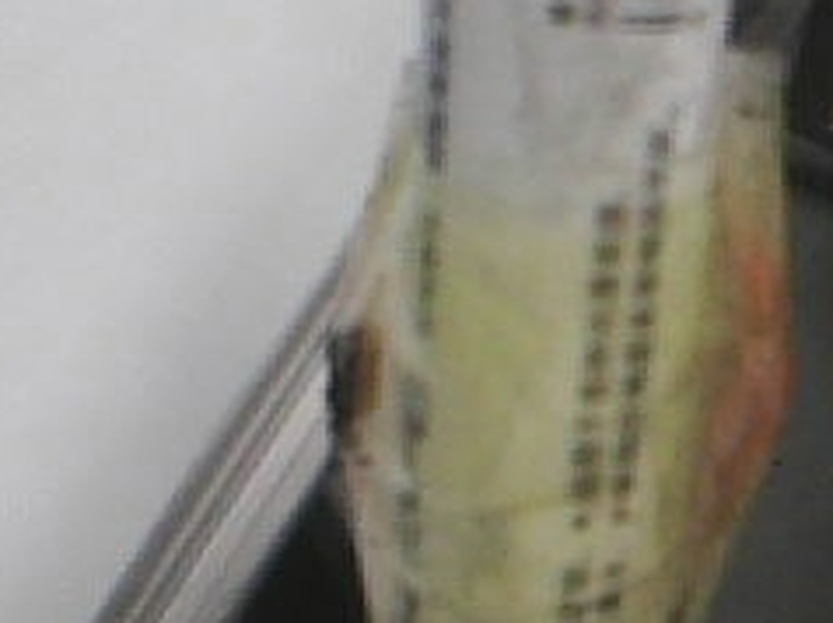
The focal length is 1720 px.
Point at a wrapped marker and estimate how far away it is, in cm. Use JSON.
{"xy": [579, 218], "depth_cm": 7.9}
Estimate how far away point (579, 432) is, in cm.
8.3
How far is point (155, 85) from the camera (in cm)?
24.2
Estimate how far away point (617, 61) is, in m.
0.076
